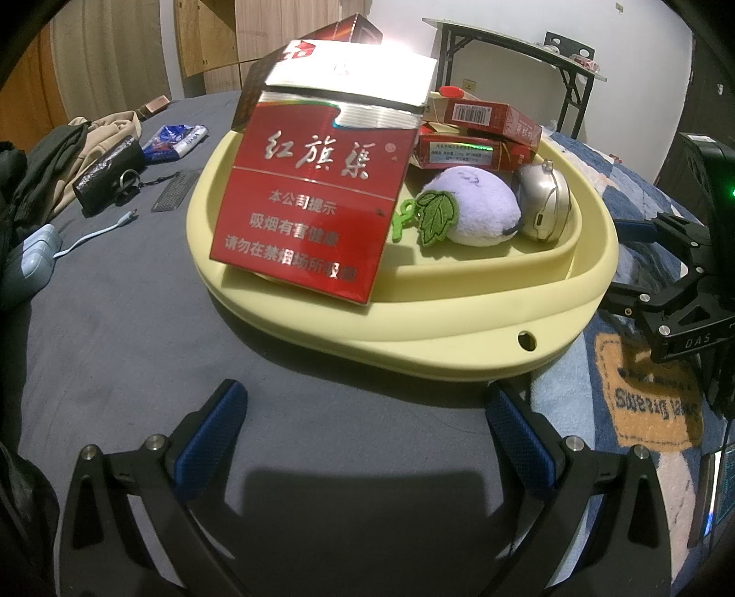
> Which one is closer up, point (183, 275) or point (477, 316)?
point (477, 316)
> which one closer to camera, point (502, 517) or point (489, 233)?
point (502, 517)
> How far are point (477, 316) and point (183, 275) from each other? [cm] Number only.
15.0
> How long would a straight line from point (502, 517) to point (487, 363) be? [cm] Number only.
6.7
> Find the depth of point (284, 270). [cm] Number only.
8.0
